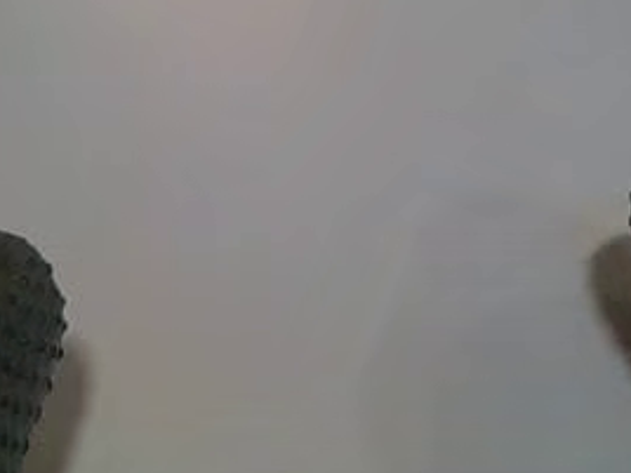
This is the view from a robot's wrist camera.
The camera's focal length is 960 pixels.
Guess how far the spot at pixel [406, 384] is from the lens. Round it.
About 10 cm from the camera.
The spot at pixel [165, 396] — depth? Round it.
Its depth is about 11 cm.
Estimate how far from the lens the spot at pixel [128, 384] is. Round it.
About 11 cm from the camera.
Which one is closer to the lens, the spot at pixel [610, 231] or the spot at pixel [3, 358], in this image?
Pretty sure it's the spot at pixel [3, 358].
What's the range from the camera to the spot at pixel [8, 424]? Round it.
I'd say 9 cm.
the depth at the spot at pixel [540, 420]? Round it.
It's about 10 cm away.
